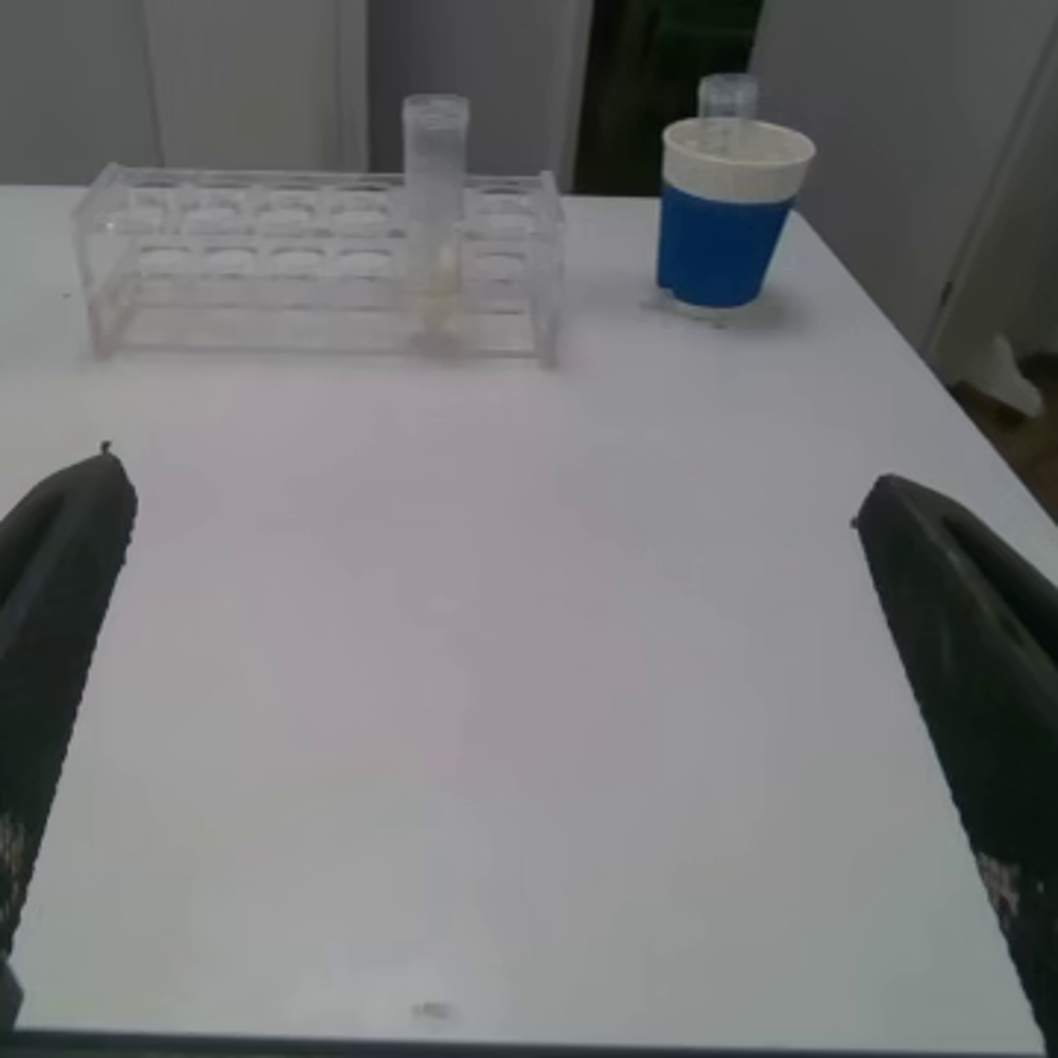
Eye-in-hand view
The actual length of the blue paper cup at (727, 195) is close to 9.7 cm.
